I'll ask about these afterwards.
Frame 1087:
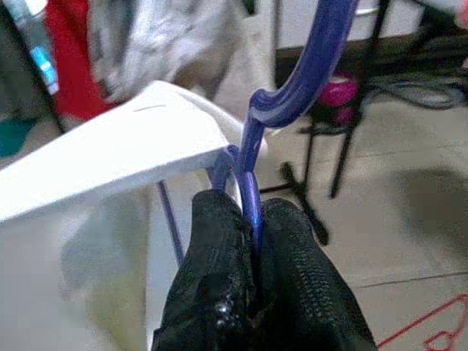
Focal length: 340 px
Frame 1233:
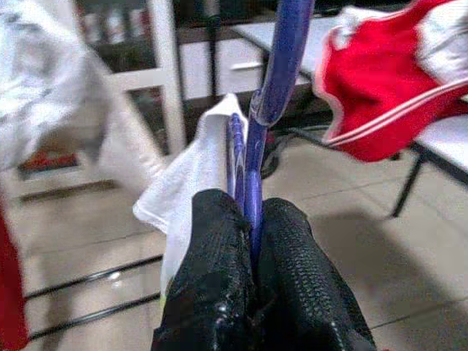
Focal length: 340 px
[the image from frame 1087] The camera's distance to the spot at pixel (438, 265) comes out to 95.3 cm.
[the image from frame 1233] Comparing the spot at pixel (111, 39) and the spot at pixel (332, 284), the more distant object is the spot at pixel (111, 39).
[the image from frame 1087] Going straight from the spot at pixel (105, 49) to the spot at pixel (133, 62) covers 10.7 cm.
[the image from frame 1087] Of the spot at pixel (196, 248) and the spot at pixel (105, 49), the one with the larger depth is the spot at pixel (105, 49).
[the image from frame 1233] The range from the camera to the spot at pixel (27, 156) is 60.1 cm.
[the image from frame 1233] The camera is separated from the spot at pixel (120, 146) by 62.9 cm.
